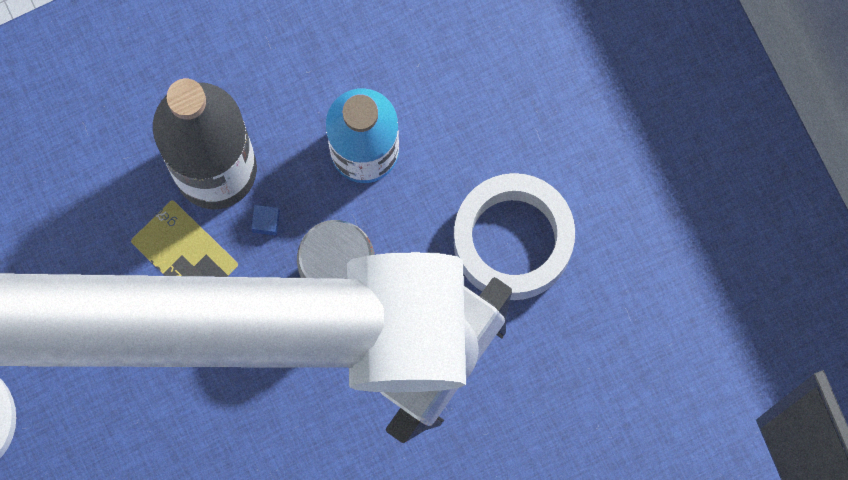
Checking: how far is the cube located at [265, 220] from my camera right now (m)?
It's about 2.39 m away.
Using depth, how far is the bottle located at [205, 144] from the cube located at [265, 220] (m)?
Somewhere around 0.20 m.
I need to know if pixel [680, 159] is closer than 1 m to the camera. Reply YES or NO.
NO.
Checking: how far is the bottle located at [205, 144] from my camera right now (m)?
Estimated at 2.20 m.
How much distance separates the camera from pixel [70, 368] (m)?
Depth: 2.39 m.
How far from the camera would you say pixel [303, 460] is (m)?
Around 2.38 m.
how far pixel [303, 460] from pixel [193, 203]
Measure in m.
~0.25 m
